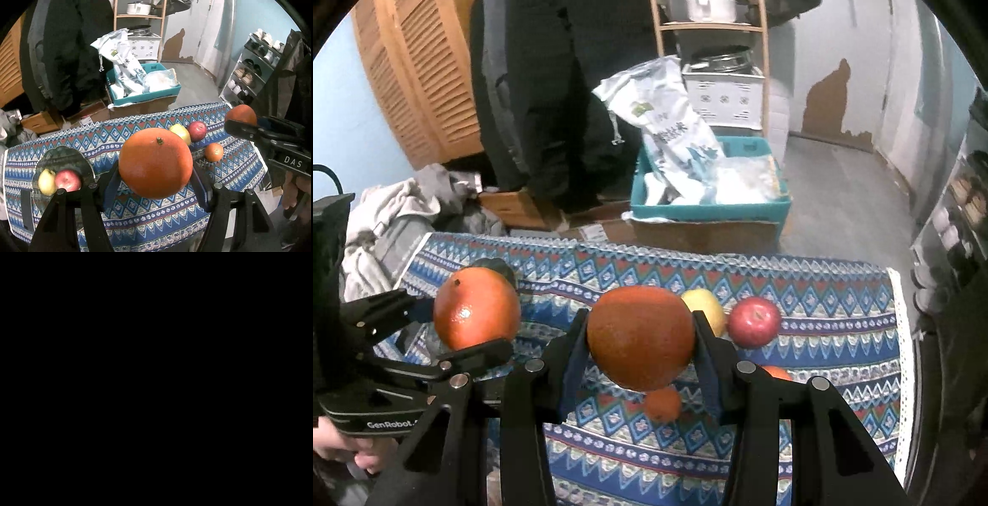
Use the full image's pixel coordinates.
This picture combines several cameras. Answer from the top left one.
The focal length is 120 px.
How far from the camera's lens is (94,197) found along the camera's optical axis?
6.2 centimetres

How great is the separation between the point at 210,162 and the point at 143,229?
29.3 cm

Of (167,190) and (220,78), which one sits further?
(220,78)

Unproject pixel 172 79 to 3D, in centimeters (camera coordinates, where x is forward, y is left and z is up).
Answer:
(55.8, -9.0, 25.6)

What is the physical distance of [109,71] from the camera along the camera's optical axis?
0.550m

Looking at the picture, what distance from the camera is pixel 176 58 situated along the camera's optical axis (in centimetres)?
156.3

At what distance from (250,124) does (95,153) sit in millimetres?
354

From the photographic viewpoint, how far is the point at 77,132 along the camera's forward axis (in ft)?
1.095

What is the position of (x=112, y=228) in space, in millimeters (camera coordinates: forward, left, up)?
(205, 102, -242)

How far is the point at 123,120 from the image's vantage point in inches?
14.85

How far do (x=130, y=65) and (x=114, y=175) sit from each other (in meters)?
0.605

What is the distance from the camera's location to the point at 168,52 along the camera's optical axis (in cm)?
144.0

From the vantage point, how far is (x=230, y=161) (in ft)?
1.210

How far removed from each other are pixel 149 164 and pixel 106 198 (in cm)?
4.0

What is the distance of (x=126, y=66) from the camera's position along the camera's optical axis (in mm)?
459

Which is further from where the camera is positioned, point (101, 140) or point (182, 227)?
point (101, 140)

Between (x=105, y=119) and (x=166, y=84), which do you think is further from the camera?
(x=105, y=119)
